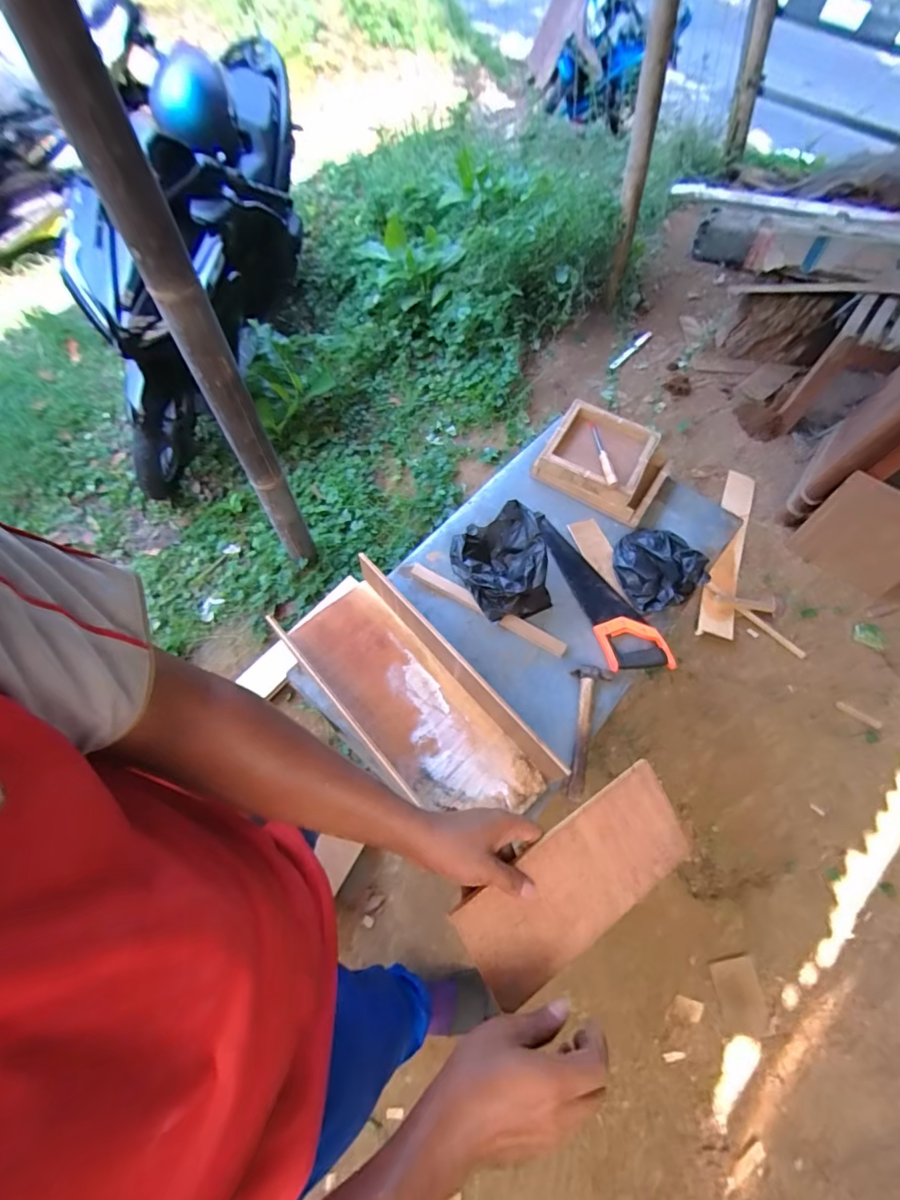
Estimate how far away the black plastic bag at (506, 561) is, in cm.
100.7
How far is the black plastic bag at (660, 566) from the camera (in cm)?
104.3
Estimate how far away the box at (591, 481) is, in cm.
117.9
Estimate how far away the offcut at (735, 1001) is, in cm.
122.1
